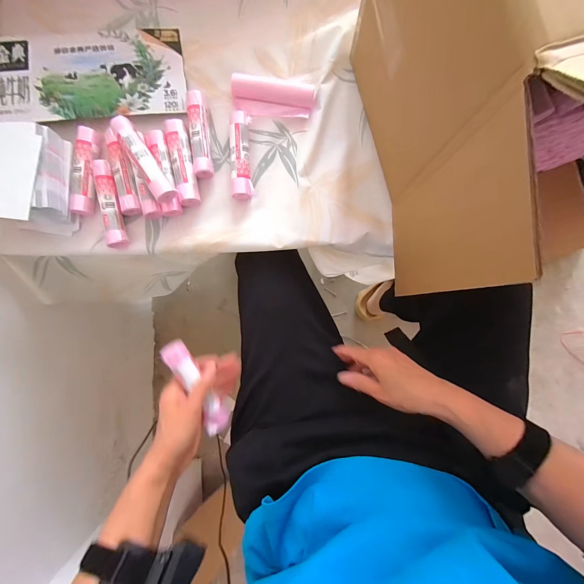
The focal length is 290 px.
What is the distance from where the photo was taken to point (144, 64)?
42.7cm

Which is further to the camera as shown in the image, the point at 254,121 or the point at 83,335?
the point at 83,335

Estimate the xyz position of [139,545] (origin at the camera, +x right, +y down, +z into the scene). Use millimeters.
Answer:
(-144, 239, 276)

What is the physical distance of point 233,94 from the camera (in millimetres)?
430

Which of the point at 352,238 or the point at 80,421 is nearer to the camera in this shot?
the point at 352,238

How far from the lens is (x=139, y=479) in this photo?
0.980 ft

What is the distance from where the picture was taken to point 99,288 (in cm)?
60.3

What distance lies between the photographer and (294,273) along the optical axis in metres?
0.457

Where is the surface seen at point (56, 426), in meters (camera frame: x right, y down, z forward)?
(-0.424, 0.242, 0.527)

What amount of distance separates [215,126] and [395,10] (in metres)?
0.263

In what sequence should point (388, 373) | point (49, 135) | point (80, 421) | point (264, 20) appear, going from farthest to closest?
point (80, 421) > point (264, 20) > point (49, 135) > point (388, 373)

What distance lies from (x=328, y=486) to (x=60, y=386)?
52.1cm

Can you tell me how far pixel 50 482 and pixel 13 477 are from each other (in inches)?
3.02

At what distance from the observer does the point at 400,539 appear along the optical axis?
0.230 meters

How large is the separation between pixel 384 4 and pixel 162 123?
1.016 ft

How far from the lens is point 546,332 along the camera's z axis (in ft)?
2.920

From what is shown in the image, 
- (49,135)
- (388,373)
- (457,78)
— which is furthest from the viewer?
(49,135)

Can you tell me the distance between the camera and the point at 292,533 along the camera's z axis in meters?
0.299

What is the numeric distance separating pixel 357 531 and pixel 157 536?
0.203 meters

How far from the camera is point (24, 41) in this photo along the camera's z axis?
41.8cm

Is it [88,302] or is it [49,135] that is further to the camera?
[88,302]

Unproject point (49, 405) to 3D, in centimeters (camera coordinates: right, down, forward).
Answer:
(-42.7, 20.0, 51.6)

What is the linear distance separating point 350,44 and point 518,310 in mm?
477
